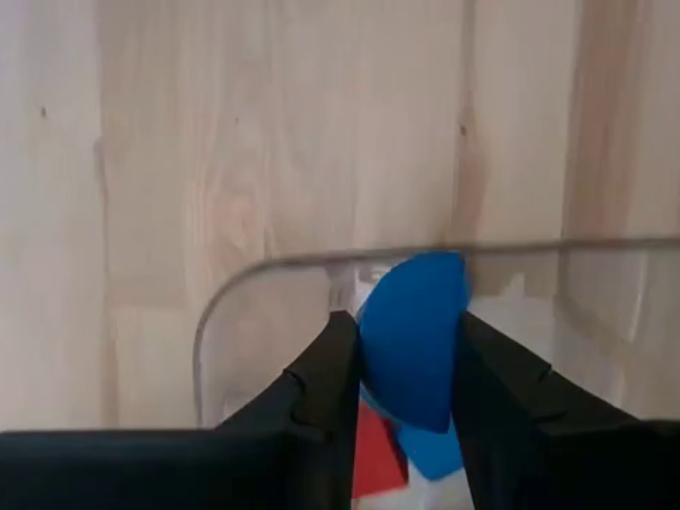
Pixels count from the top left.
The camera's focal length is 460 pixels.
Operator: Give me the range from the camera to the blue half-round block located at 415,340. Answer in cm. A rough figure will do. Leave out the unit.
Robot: 9
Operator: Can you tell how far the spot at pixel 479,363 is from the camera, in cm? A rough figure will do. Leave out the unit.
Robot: 8
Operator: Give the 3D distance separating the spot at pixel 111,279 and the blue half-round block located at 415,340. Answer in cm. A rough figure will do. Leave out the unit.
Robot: 22
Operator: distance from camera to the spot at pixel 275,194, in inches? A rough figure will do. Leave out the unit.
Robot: 9
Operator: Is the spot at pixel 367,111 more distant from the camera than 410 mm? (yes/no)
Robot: No
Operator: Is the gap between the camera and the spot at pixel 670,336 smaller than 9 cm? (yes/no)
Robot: No
